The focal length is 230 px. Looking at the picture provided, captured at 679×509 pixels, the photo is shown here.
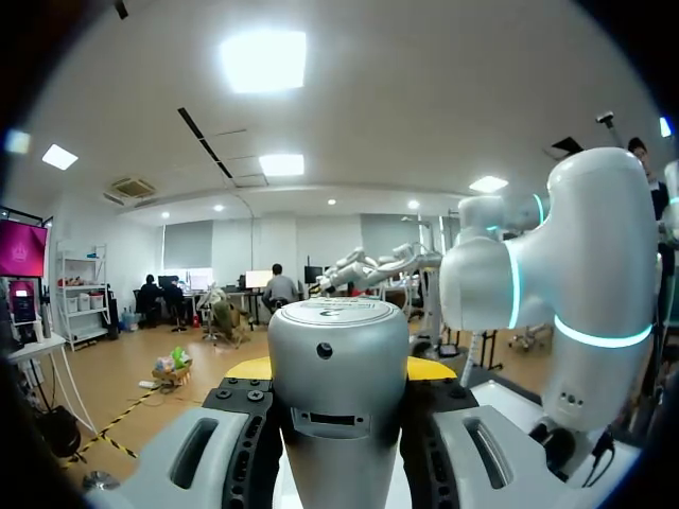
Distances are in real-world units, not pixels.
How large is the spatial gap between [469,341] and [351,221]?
3531 millimetres

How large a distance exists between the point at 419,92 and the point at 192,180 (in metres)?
3.33

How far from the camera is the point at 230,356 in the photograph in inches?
101.80

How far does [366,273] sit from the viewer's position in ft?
5.07

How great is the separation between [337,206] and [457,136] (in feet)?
9.61

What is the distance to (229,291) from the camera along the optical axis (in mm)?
4294

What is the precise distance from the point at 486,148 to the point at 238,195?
3.98 metres

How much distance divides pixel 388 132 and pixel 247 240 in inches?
143.42

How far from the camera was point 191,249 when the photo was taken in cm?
423.3

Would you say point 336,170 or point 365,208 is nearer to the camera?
point 336,170

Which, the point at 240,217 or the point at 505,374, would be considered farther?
the point at 240,217

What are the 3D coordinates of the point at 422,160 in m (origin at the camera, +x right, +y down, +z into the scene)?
(1.129, -1.487, 2.889)

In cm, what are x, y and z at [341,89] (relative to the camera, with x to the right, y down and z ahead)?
(-3.4, -148.5, 150.5)

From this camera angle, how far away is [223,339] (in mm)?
3316

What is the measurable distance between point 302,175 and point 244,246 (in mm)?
2189

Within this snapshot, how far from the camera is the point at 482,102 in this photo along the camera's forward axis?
4.683ft

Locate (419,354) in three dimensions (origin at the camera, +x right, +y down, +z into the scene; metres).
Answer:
(0.753, 0.929, 2.050)

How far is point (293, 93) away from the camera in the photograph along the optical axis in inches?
59.10

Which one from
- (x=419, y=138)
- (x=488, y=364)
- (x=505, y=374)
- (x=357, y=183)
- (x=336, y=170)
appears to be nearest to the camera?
(x=505, y=374)

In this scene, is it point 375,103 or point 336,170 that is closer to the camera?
point 375,103

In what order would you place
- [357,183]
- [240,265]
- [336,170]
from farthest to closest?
[240,265] > [357,183] > [336,170]

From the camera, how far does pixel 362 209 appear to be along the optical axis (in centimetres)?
488.4

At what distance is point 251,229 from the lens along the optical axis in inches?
180.24
